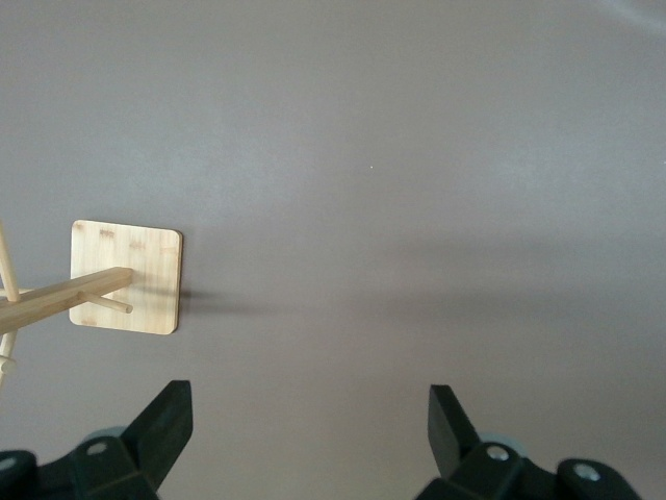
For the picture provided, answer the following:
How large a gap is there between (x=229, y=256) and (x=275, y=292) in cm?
8.7

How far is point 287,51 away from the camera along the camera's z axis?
57.3 centimetres

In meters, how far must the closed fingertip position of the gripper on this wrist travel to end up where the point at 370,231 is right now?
0.454

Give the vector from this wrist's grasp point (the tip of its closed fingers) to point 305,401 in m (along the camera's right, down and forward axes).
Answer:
(-0.038, 0.169, 0.470)

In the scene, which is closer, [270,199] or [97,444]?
[97,444]

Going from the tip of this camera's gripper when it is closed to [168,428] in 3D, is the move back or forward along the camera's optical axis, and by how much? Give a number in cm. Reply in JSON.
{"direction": "back", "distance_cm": 3.4}

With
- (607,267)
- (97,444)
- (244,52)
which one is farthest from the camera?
(607,267)

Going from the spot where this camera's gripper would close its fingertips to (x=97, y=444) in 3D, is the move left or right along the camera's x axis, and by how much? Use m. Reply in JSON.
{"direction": "left", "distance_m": 0.053}

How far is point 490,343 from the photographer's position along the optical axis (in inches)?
24.55

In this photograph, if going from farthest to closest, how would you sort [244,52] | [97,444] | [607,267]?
[607,267], [244,52], [97,444]

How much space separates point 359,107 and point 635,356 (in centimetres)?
57.4

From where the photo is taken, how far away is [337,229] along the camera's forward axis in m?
0.603

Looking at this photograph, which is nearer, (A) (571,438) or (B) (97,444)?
(B) (97,444)

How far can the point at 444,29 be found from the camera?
1.868ft

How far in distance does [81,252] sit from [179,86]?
28.5 centimetres

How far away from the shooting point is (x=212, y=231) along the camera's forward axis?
0.604 m

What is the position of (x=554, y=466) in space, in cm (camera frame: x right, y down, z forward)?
(35.2, 34.2, 64.5)

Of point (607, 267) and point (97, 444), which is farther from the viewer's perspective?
point (607, 267)

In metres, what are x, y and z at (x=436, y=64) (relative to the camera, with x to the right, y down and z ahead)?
(0.144, -0.273, 0.575)

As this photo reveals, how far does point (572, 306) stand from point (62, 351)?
0.796 m

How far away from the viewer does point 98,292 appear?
506mm

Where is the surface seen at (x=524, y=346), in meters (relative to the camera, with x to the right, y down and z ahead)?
(0.294, 0.143, 0.624)

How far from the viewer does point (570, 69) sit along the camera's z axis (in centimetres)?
57.6

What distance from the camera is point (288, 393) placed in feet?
2.077

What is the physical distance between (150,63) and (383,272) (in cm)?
45.5

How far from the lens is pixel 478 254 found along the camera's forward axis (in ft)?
1.994

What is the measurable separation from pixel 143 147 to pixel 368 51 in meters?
0.356
